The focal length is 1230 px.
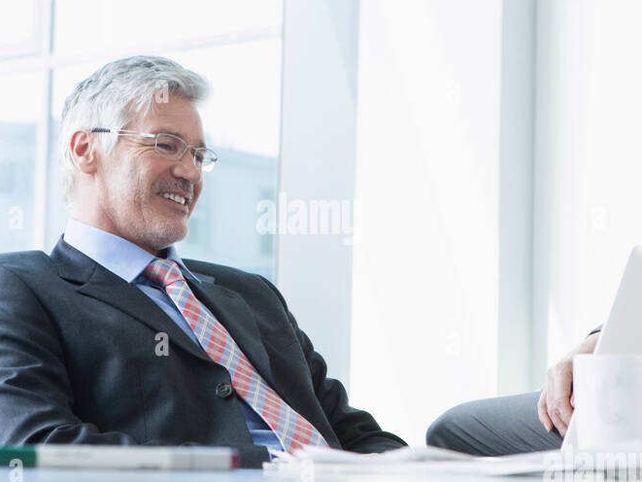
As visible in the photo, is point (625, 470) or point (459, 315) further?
point (459, 315)

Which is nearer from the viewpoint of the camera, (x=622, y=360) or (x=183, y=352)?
(x=622, y=360)

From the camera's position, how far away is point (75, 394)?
1693mm

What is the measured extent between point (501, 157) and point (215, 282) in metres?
1.32

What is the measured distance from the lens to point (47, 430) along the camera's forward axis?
146 centimetres

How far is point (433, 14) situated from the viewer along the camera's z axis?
3.34m

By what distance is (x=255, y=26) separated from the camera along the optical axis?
13.3 feet

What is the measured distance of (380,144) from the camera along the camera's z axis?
3435 millimetres

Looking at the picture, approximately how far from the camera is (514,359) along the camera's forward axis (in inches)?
127

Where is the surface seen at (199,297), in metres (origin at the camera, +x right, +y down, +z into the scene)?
(-0.20, 0.09, 1.98)

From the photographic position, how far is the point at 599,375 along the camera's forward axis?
114 centimetres

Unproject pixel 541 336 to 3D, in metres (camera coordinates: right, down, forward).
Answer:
(0.59, 0.26, 3.30)

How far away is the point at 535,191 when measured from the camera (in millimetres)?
3349

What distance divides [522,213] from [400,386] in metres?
0.57

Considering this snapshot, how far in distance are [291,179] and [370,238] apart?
390 mm

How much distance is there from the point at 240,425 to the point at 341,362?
181 cm

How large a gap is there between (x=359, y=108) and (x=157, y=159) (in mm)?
1517

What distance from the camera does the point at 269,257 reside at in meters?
3.81

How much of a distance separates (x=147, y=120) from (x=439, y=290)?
1381mm

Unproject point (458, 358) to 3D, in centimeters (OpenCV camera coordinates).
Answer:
(36, 31, 322)

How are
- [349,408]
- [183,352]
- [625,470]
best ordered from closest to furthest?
[625,470] < [183,352] < [349,408]

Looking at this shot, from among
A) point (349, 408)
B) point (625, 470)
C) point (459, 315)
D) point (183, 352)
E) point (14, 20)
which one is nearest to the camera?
point (625, 470)

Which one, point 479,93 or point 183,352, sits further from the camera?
point 479,93
